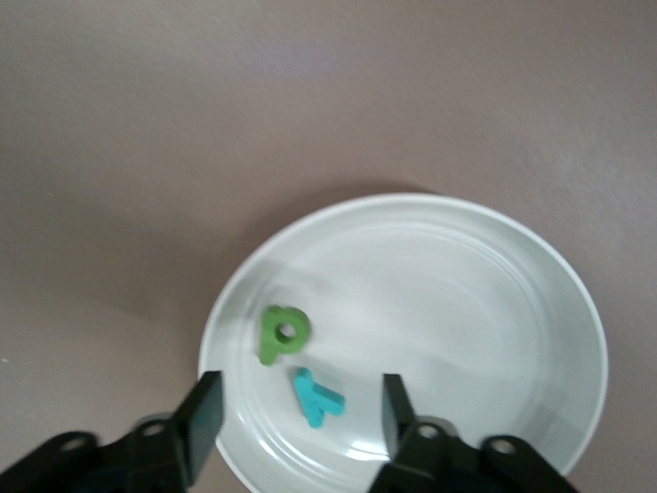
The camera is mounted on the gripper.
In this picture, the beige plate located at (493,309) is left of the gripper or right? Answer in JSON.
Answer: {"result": "right"}
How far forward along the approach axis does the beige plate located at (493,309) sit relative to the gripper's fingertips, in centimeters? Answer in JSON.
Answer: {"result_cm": 4.0}
